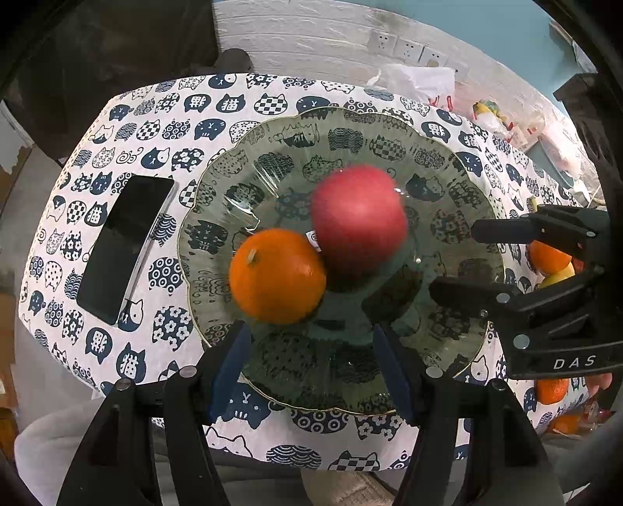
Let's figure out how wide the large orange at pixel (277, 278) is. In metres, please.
0.064 meters
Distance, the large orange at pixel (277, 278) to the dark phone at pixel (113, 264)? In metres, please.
0.176 meters
